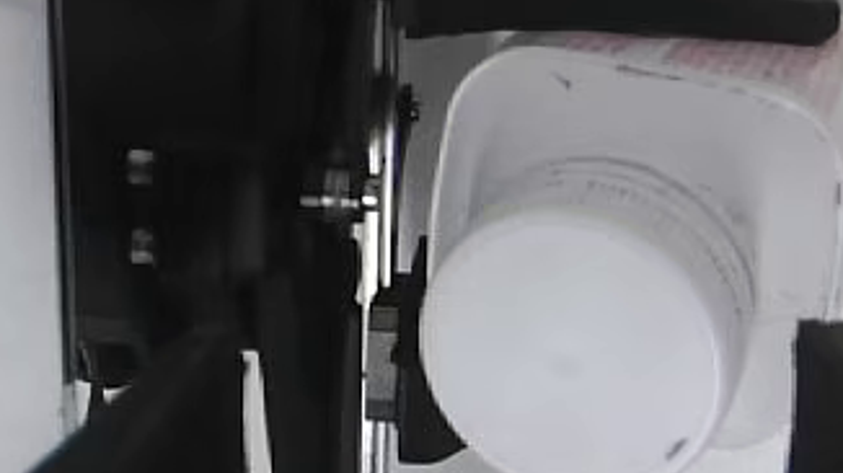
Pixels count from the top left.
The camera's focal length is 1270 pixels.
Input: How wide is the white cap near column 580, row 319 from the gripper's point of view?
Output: Around 1.5 in, I'd say.
